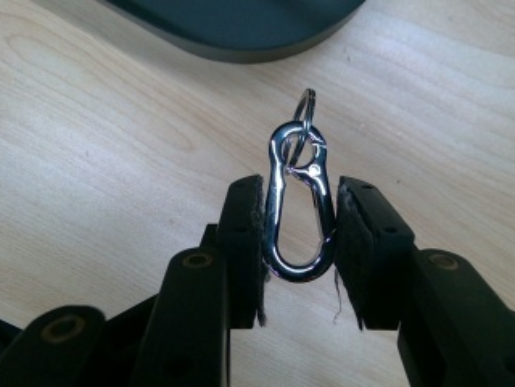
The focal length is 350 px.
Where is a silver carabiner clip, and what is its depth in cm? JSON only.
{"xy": [311, 173], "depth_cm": 9.5}
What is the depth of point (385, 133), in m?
0.185
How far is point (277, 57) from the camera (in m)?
0.168
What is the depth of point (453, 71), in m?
0.182
